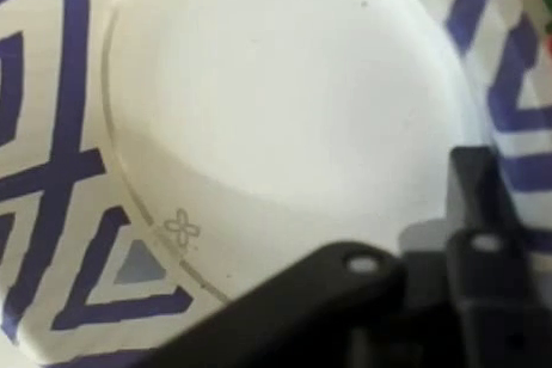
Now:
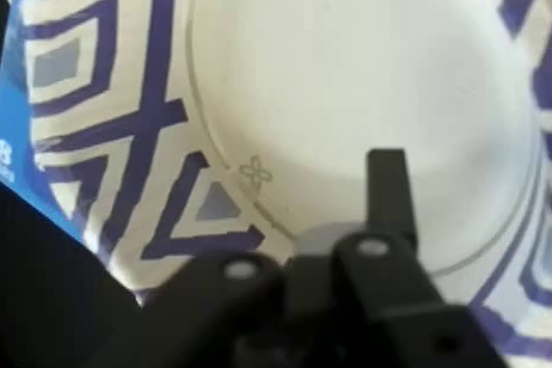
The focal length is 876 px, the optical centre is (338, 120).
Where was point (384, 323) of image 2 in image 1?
on the gripper
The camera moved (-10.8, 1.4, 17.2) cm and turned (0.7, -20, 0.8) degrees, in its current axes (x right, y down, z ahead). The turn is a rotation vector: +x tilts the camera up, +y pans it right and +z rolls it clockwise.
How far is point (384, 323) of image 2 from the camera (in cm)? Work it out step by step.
In image 1: it moves with the camera, so can't triangulate
Estimated depth ≈ 10.1 cm
